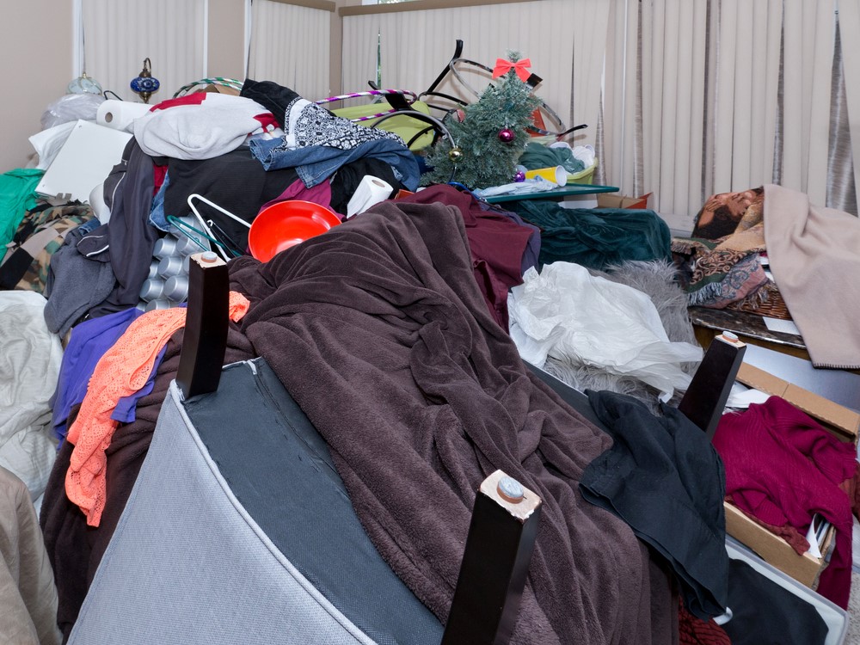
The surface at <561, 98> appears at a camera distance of 3.6 m.
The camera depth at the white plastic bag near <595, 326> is 2.1 m.
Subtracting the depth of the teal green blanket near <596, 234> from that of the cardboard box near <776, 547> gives -0.7 m.
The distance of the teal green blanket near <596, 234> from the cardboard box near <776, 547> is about 1.0 m.
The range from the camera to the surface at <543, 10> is 3.6 m.
